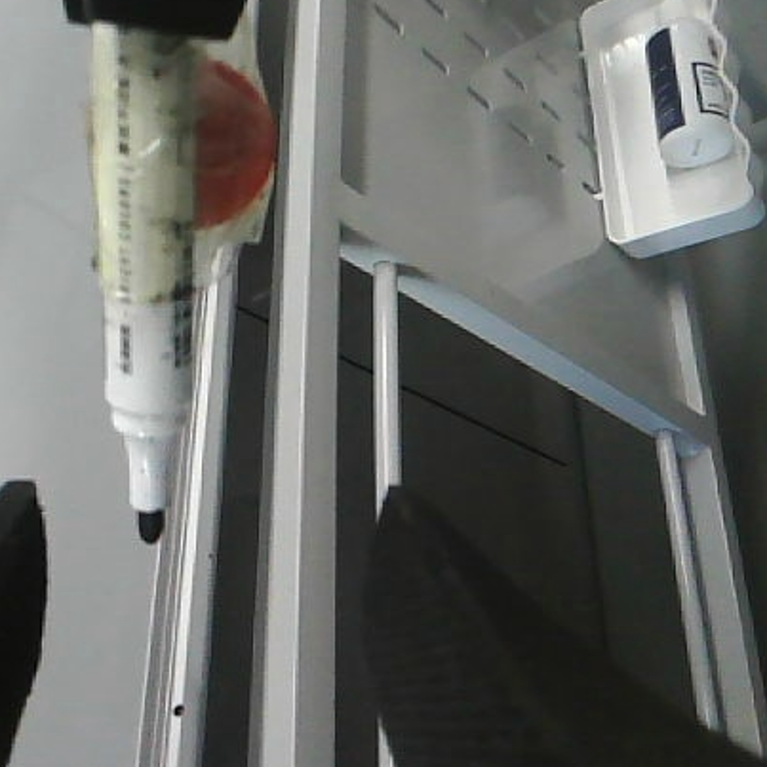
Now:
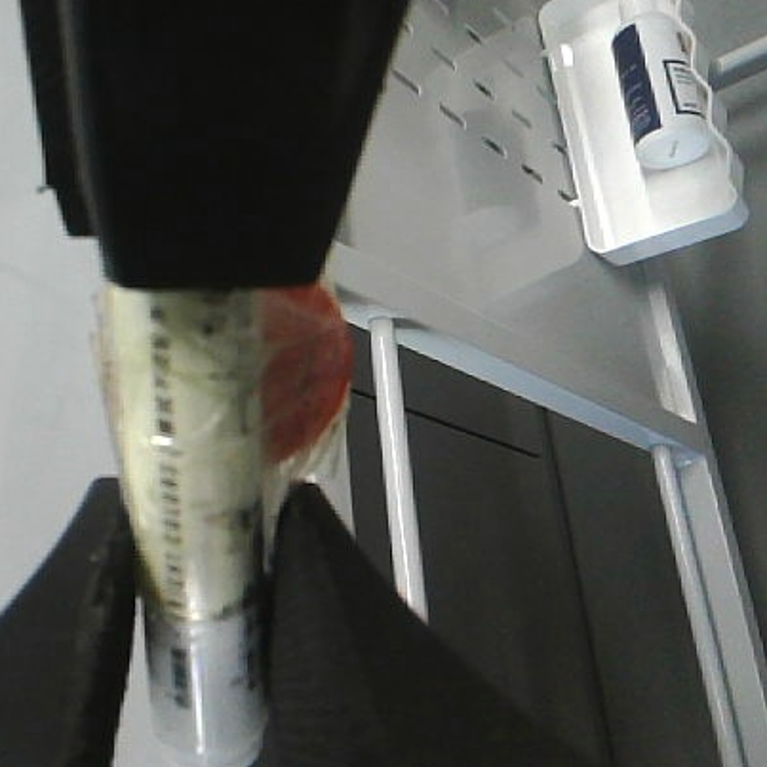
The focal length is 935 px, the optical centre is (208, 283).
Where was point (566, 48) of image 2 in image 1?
[604, 51]
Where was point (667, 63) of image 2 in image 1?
[695, 65]
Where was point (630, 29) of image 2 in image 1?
[664, 32]
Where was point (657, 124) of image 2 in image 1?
[681, 122]
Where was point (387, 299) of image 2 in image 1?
[389, 243]
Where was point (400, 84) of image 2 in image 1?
[428, 61]
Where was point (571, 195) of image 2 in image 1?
[596, 188]
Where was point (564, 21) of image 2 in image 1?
[605, 26]
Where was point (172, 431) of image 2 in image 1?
[127, 151]
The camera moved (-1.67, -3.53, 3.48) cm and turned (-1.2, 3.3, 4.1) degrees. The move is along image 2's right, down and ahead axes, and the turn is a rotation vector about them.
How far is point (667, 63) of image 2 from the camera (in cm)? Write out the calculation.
Same point in image 1: (695, 65)
Lens distortion: small
Corrected for the turn = (695, 65) rotated by (1.2, -3.3, -4.1) degrees = (614, 19)
Parallax in x = 614 − 667 = -53 px
Pixels from centre = 614 − 208 = 406 px
Depth = (focal length × move right − pixels from centre × move ahead) ÷ parallax = (935 × (-1.67) − 406 × 3.48) ÷ (-53) = (-1561.45 − 1412.88) ÷ (-53) = -2974.33 ÷ (-53) = 56.1 cm
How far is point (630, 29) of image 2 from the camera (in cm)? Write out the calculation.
Same point in image 1: (664, 32)
Lens distortion: small
Corrected for the turn = (664, 32) rotated by (1.2, -3.3, -4.1) degrees = (582, -12)
Parallax in x = 582 − 630 = -48 px
Pixels from centre = 582 − 208 = 374 px
Depth = (focal length × move right − pixels from centre × move ahead) ÷ parallax = (935 × (-1.67) − 374 × 3.48) ÷ (-48) = (-1561.45 − 1301.52) ÷ (-48) = -2862.97 ÷ (-48) = 59.6 cm
